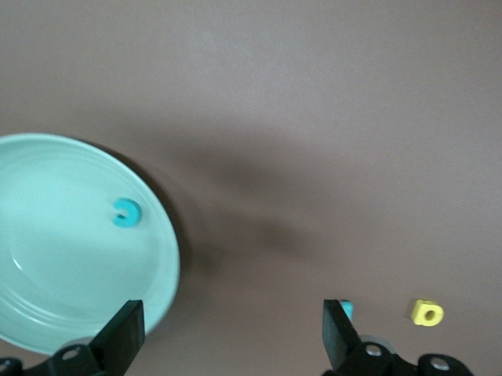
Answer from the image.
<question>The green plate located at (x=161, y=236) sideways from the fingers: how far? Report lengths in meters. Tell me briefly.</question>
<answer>Something like 0.067 m to the left.</answer>
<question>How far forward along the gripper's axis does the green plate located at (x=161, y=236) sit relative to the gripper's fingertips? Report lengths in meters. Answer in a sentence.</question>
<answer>It's 0.092 m.</answer>
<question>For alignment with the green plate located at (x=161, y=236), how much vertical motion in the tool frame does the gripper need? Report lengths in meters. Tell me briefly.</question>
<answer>Roughly 0.017 m up.</answer>
